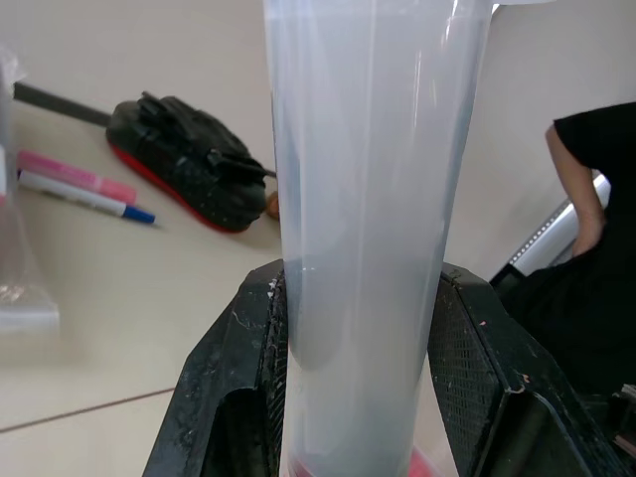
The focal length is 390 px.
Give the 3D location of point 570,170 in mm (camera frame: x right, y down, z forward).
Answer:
(603, -165, 916)

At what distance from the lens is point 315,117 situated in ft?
0.226

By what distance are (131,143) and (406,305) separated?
47.4 centimetres

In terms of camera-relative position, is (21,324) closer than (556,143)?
Yes

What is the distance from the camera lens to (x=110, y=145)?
1.598ft

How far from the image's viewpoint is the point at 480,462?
6.4 centimetres

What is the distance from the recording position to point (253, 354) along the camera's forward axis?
6.4 cm

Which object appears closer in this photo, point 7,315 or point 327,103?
point 327,103

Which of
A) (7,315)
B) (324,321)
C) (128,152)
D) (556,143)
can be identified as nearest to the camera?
(324,321)

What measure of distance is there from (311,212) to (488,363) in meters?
0.040

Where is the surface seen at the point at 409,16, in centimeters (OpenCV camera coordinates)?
(1.5, -3.5, 6.1)

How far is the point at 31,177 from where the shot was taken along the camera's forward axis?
34.3 centimetres

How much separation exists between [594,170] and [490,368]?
109.7 centimetres

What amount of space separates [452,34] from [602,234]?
1044 millimetres

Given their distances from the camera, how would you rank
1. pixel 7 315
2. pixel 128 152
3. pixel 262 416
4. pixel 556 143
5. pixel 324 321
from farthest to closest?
pixel 556 143 > pixel 128 152 > pixel 7 315 > pixel 324 321 > pixel 262 416

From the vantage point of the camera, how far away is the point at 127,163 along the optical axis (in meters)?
0.475

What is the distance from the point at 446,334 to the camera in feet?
0.258

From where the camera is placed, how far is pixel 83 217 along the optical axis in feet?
1.183

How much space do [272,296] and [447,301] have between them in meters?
0.035

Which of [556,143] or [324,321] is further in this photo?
[556,143]

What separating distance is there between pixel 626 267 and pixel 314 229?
1.013m

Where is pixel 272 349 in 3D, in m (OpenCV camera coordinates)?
(-0.008, 0.020, 0.070)

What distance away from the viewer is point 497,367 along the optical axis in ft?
0.201
